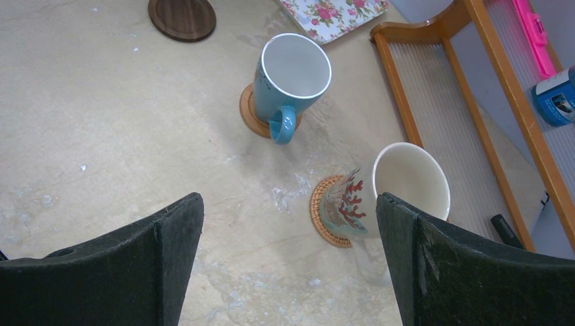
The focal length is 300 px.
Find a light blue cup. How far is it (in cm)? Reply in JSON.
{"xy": [292, 81], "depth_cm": 36.7}
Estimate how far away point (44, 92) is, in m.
0.326
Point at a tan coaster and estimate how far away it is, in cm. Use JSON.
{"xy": [338, 241], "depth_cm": 39.0}
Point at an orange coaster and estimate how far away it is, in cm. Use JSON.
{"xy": [258, 125], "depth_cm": 39.7}
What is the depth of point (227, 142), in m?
0.383
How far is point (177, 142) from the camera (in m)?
0.361
